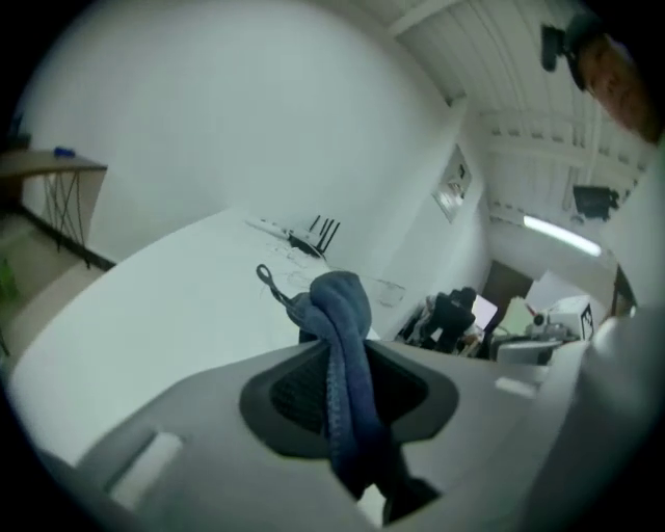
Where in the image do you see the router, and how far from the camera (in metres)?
(312, 238), 0.786 metres

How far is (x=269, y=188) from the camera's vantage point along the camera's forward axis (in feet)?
2.565

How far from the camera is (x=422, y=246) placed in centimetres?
119.8

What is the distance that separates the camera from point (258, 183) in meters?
0.743

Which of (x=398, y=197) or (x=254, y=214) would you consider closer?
(x=254, y=214)

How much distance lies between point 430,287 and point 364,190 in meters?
1.256

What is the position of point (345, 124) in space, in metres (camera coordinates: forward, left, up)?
(0.756, -0.044, 0.845)

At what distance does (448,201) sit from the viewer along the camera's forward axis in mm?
1113

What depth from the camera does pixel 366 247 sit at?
1.213 meters

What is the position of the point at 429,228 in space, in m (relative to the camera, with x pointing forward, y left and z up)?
(1.144, -0.740, 0.291)

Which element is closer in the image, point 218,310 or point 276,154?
point 218,310

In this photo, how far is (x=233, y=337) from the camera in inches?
7.38

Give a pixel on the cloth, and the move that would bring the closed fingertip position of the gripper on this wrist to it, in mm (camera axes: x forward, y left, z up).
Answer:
(344,343), offset (-11, 4, -1)

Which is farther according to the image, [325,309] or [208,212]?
[208,212]

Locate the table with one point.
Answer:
(135,321)

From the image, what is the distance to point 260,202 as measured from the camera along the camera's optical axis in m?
0.794

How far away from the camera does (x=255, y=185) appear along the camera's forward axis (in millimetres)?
741

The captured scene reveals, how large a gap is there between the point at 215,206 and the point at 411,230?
126.7cm

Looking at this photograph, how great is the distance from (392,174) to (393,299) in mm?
1032

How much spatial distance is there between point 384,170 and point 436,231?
675 mm
